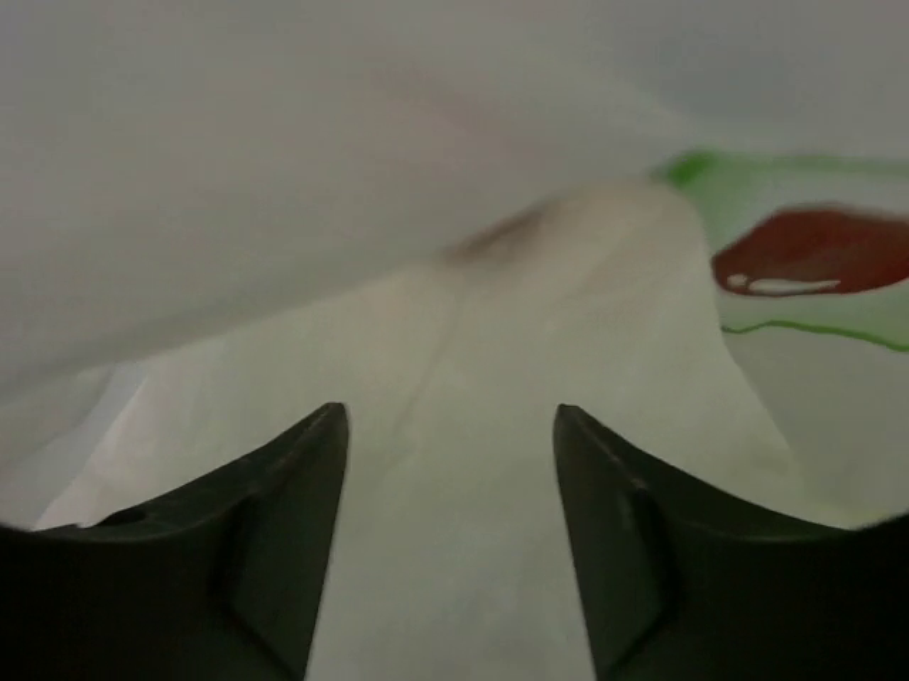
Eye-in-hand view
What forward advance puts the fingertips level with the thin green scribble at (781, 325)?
It's 46 millimetres.
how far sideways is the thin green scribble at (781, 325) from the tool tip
113 millimetres to the right or so.
